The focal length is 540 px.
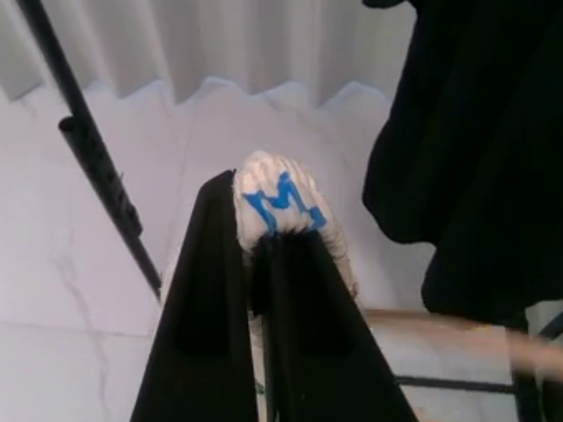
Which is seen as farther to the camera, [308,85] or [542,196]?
[308,85]

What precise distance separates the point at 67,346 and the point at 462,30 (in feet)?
3.421

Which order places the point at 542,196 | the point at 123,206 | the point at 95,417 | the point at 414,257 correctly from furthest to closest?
the point at 414,257, the point at 95,417, the point at 123,206, the point at 542,196

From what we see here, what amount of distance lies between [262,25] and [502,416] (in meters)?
1.042

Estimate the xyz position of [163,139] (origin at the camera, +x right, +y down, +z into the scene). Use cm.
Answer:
(-34.3, -20.4, 151.1)

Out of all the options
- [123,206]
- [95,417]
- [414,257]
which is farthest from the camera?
[414,257]

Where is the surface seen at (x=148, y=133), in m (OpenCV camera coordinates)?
(-0.391, -0.226, 1.526)

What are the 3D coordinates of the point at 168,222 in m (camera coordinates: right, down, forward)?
(-0.297, 0.032, 1.371)

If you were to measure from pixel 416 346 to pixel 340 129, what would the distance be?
0.615m

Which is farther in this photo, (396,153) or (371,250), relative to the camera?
(371,250)

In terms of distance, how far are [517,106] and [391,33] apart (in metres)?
0.909

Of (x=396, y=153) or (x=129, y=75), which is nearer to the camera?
(x=396, y=153)

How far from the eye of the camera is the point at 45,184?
1.424 metres

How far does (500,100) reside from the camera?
1.943 feet

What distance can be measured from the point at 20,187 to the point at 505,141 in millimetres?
1276

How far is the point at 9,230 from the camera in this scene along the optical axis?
1.350 metres

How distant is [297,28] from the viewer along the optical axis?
141.7cm

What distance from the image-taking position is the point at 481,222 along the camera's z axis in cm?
66.2

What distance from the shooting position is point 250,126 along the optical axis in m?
1.528

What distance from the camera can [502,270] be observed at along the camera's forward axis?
0.687 meters

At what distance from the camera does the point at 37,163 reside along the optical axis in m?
1.461

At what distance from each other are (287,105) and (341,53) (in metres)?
0.213

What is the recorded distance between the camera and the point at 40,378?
3.778 feet
